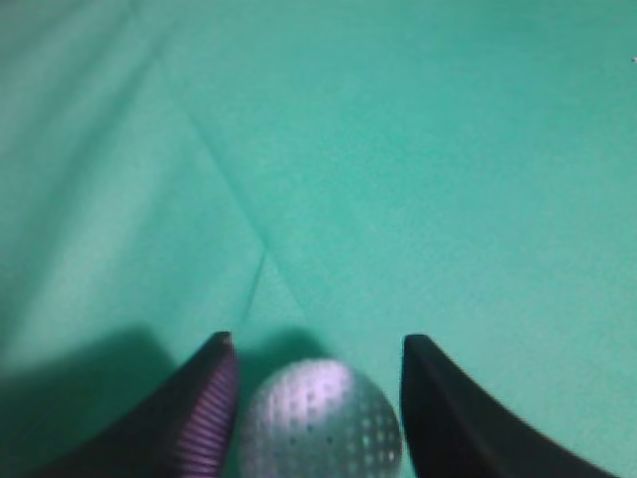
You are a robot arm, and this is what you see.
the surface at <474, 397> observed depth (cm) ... 8.5
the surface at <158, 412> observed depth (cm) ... 7.9
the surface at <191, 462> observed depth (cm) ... 7.8
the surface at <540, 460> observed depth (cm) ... 6.7
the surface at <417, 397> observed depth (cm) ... 9.9
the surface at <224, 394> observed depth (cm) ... 9.8
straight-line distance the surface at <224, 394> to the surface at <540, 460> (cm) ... 5.8
